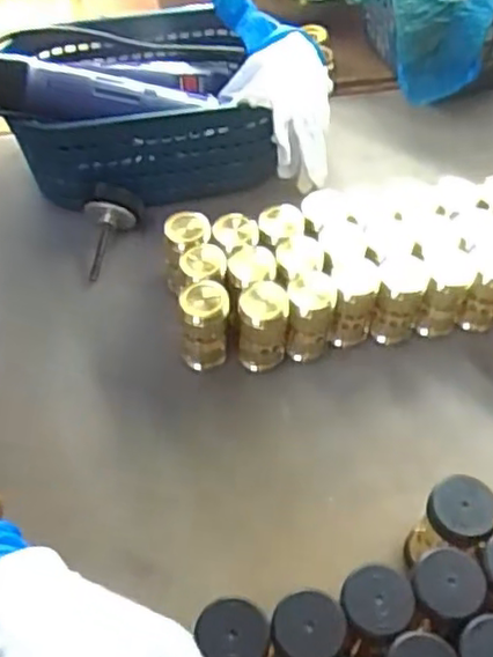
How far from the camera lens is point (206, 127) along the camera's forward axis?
0.548 m

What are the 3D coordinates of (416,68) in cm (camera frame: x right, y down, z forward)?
(14.2, -21.7, 62.3)

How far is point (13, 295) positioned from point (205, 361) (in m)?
0.149

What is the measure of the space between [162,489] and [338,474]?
109 mm

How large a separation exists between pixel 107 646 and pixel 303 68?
431 millimetres

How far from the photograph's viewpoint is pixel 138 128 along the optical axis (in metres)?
0.536

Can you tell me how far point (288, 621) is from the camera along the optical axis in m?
0.348

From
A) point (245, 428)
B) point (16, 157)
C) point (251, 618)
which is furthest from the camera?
point (16, 157)

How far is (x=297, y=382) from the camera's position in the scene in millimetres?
509

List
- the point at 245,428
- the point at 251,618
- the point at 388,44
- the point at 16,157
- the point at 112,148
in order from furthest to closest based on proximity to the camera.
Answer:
the point at 388,44
the point at 16,157
the point at 112,148
the point at 245,428
the point at 251,618

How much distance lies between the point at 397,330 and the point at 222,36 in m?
0.283

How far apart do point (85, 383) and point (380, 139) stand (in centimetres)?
34.1

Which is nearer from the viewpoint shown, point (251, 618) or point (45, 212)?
point (251, 618)

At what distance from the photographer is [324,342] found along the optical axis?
50.8 cm

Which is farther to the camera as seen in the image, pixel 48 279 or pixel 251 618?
pixel 48 279

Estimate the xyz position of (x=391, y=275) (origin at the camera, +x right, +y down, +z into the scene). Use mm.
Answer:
(95, -35, 492)

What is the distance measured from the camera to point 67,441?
0.479 metres

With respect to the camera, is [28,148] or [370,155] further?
[370,155]

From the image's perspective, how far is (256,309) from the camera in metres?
0.472

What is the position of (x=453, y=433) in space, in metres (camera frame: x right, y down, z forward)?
(0.133, 0.067, 0.489)

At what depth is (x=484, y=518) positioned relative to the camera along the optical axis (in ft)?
1.241

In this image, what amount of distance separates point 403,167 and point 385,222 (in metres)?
0.129

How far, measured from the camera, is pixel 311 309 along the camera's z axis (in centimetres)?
47.6
